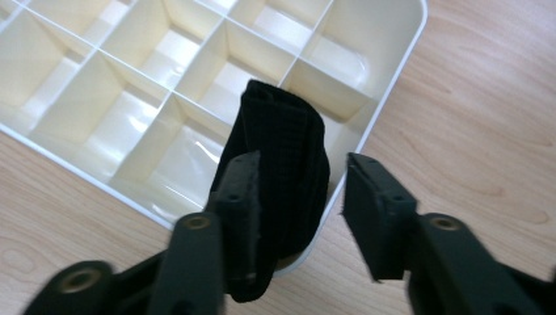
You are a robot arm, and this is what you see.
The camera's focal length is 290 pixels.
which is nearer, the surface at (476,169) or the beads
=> I can't spot any beads.
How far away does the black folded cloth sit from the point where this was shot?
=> I'd say 12.5 cm.
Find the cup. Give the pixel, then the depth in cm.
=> This photo doesn't show any cup.
